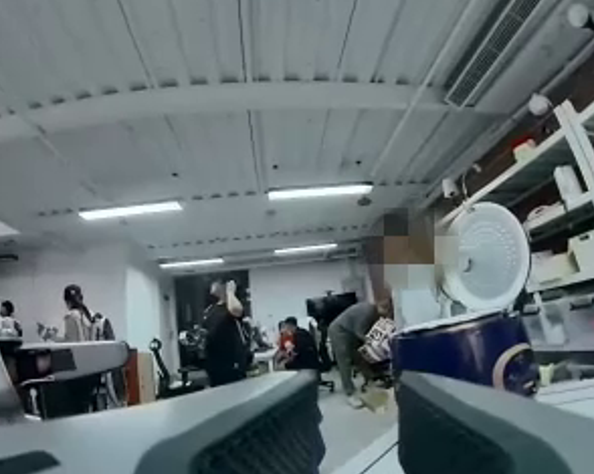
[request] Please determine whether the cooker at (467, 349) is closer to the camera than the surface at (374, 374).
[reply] yes
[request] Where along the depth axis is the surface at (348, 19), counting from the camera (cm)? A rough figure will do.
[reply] 169 centimeters.
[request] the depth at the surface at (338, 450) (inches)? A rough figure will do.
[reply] About 88 inches.
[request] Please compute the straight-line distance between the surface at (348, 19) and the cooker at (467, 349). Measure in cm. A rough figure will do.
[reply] It comes to 204 centimeters.
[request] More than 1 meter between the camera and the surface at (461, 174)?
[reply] yes
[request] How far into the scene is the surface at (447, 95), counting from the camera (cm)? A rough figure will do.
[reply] Its depth is about 212 centimeters.
